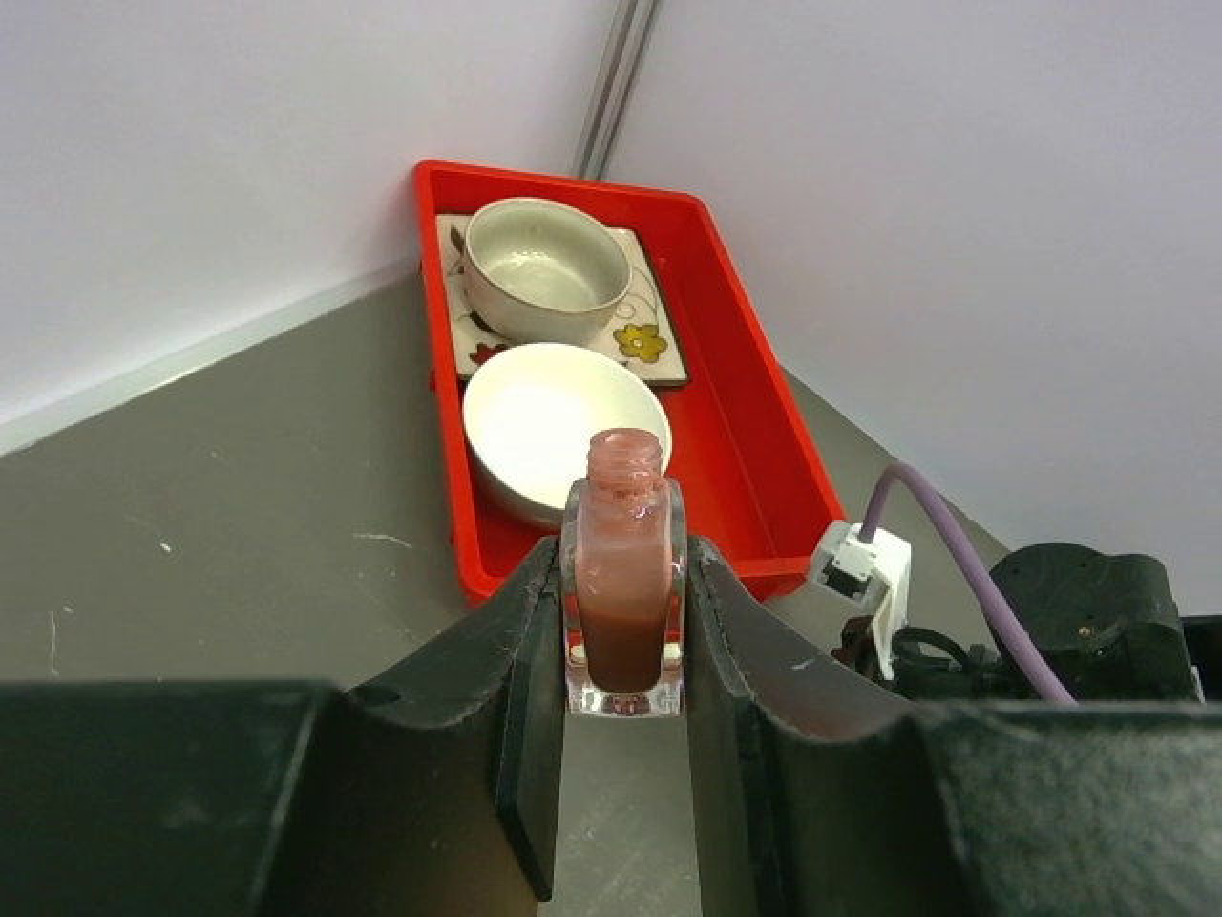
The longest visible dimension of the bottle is 2 inches.
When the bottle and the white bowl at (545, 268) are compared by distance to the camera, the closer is the bottle.
